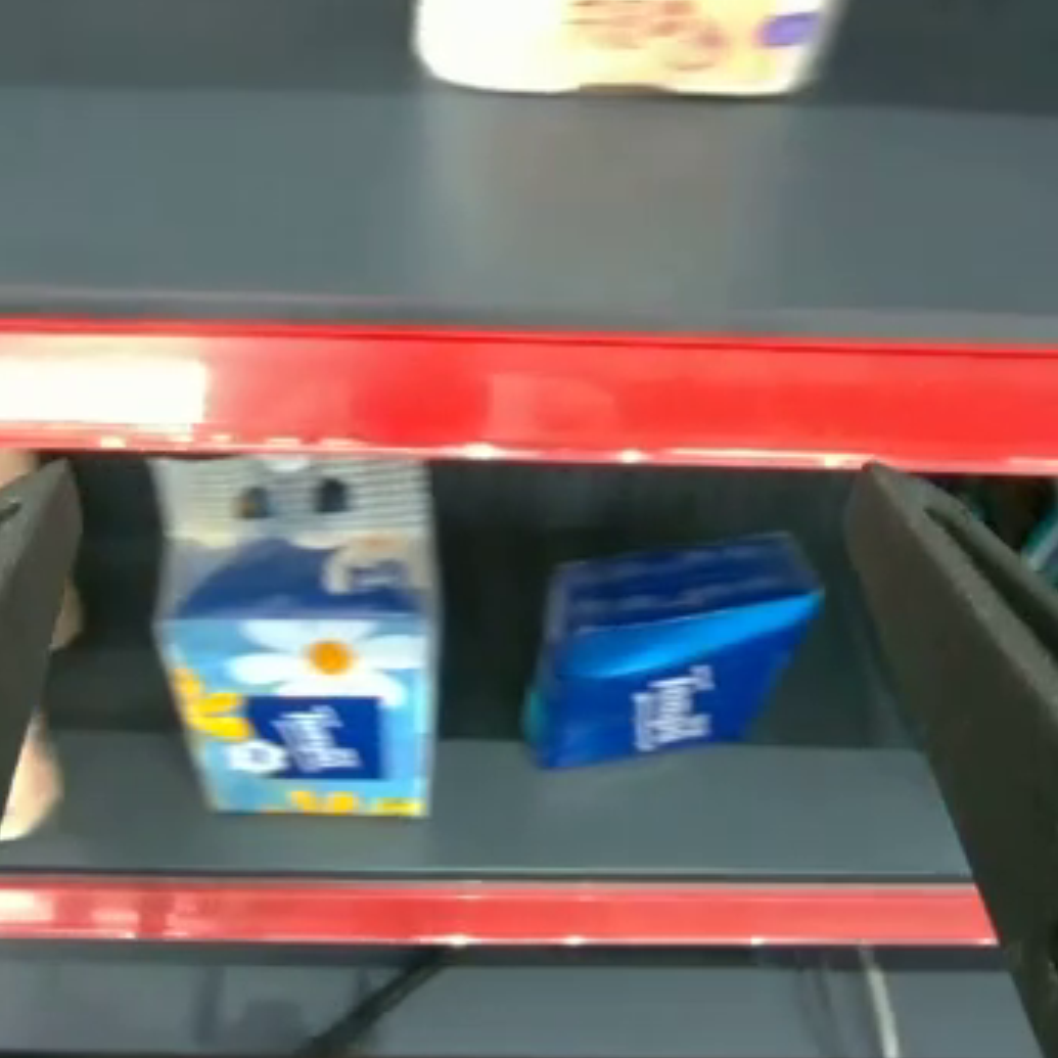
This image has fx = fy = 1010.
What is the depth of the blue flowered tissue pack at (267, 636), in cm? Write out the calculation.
Physical size: about 13.2 cm
Edges: (161, 636), (437, 636)
Size in the image = 437 - 161 = 276 px
Distance = focal length * physical size / size in the image = 1010 * 13.2 / 276 = 48.3 cm
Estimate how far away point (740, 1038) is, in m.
0.890
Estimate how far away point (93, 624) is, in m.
0.708
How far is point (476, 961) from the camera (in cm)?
92.9
